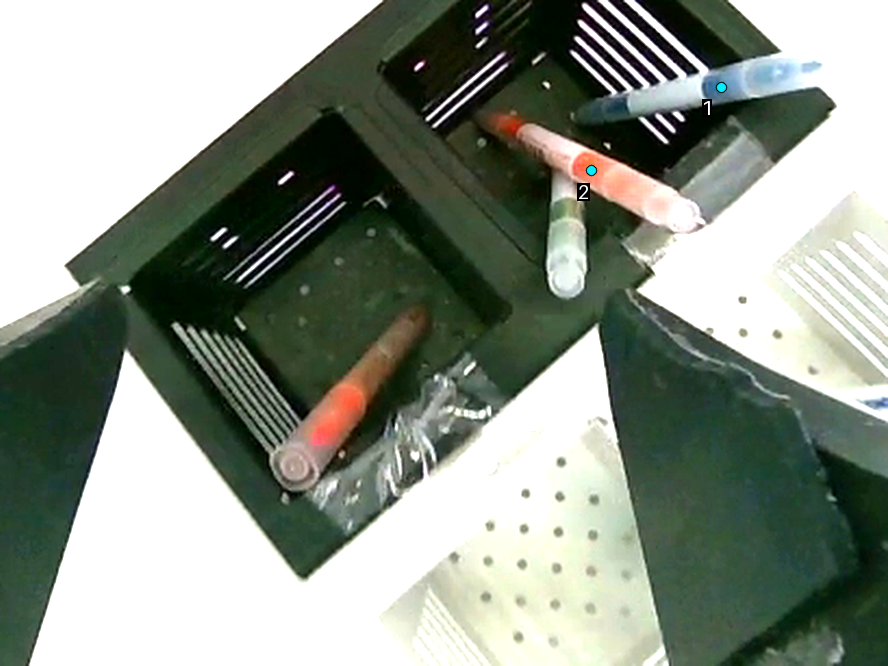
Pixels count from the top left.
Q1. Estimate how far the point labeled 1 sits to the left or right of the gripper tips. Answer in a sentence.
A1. That's 0.093 metres right.

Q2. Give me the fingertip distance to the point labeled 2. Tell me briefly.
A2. roughly 0.107 metres

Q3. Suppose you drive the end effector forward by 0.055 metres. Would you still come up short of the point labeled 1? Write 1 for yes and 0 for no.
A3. 1

